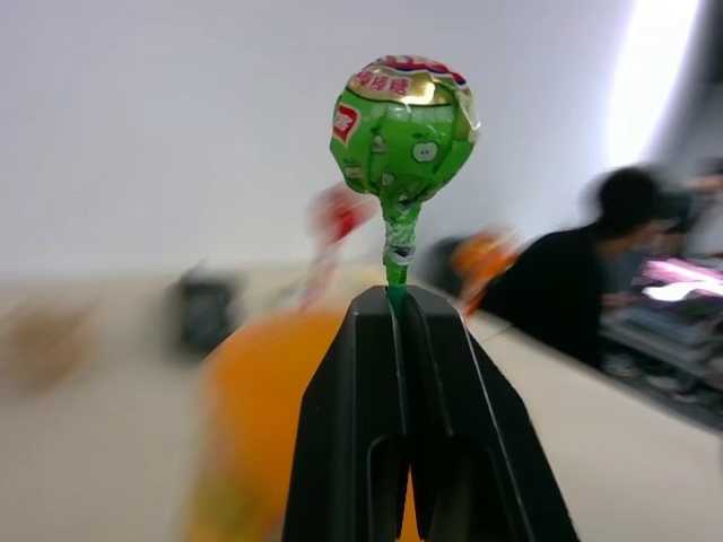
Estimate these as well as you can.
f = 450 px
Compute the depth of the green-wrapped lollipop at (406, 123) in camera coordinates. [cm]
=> Around 9.0 centimetres.
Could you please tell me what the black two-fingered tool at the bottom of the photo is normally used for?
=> Gripping and holding objects
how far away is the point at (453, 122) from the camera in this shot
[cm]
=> Around 9.3 centimetres.
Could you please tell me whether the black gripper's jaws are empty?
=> No, they aren't.
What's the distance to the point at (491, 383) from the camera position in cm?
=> Around 6.6 centimetres.
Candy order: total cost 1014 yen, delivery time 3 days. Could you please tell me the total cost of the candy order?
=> The total cost of the candy order is 1014 yen.
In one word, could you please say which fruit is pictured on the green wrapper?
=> Apple
